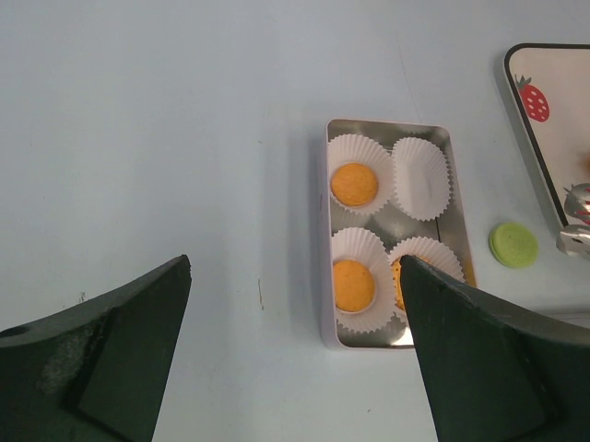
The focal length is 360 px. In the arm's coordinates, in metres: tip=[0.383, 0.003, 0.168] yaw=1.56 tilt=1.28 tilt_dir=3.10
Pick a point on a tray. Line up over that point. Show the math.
Tray: at (548, 75)
Spot straight below the gripper: (275, 319)
Gap right in the picture ≈ 0.317 m
Gap up in the picture ≈ 0.284 m
Picture right, in the arm's axes = (cos(yaw), sin(yaw)) = (cos(1.56), sin(1.56)) = (0.011, 1.000)
Picture up, in the arm's axes = (-sin(yaw), cos(yaw)) = (-1.000, 0.011)
Move = gap right × picture right + gap up × picture up = 0.317 × (0.011, 1.000) + 0.284 × (-1.000, 0.011) = (-0.281, 0.320) m
Target = tip + move = (0.383, 0.003) + (-0.281, 0.320) = (0.102, 0.323) m
Distance to move = √((-0.281)² + 0.320²) = 0.426 m
Lined up already (within 0.02 m)? 0.426 ≥ 0.02, so no
